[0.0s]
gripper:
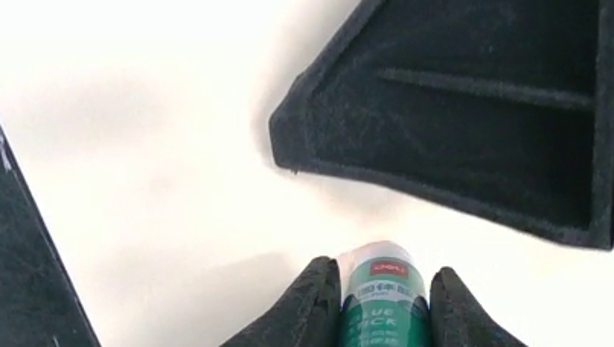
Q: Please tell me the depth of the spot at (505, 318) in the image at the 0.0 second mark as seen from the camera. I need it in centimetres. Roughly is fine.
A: Around 18 cm
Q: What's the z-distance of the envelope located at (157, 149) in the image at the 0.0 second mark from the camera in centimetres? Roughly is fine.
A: Around 16 cm
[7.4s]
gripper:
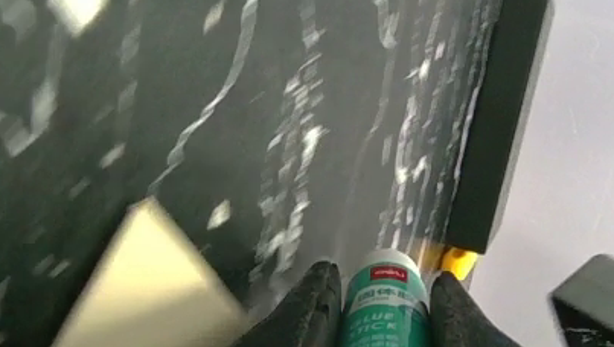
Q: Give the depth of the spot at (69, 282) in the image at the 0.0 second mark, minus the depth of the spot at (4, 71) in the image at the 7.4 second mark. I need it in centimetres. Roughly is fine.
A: 10 cm
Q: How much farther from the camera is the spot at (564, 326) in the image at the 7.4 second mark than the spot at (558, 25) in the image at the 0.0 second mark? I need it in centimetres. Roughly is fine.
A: 9 cm
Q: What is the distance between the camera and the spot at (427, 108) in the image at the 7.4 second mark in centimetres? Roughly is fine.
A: Around 25 cm
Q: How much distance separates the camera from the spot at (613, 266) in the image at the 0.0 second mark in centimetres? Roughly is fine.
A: Around 18 cm
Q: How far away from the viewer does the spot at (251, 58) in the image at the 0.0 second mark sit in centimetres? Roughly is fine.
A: Around 16 cm
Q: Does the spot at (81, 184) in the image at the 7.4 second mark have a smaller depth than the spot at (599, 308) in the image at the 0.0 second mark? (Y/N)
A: Y
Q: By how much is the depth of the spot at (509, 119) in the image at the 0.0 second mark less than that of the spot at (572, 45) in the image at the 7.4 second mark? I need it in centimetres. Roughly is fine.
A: 53 cm
